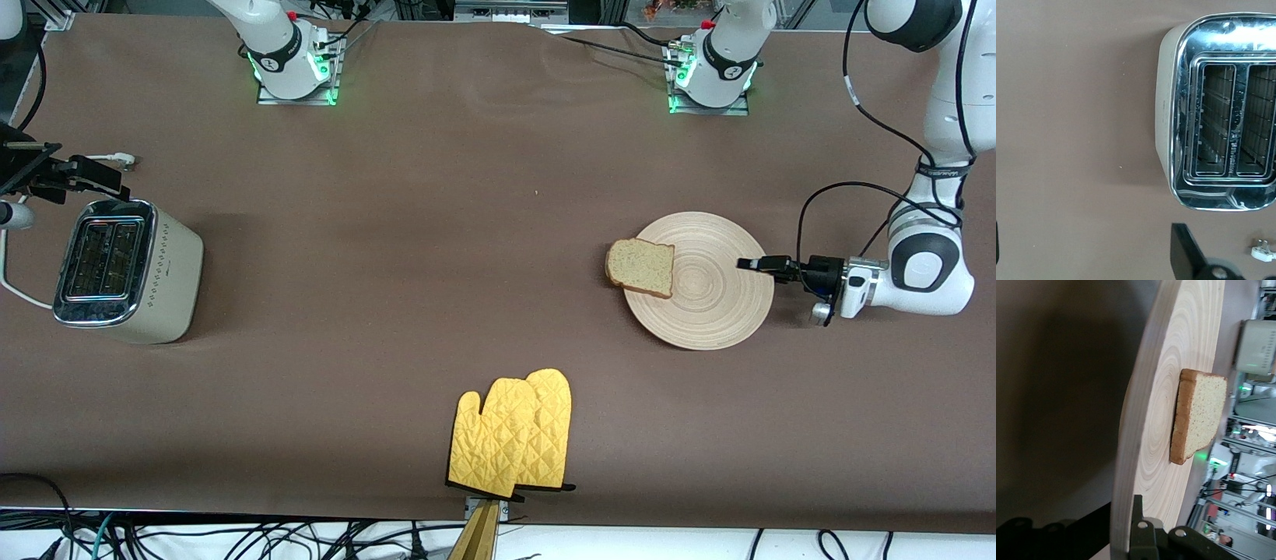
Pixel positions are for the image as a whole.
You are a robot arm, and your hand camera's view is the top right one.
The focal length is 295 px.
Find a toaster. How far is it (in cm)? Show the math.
Location: (1233, 133)
Edges: (1250, 12), (1250, 210)
Span in the image = 210 − 12 = 198 px
Physical span ≈ 24.6 cm
Distance from the camera = focal length × physical span ÷ span in the image = 295 × 24.6 ÷ 198 = 36.7 cm
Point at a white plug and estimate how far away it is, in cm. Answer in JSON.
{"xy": [1262, 250], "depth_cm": 58.7}
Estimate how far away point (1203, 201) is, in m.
0.38
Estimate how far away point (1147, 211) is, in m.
0.59
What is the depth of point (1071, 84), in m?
0.53
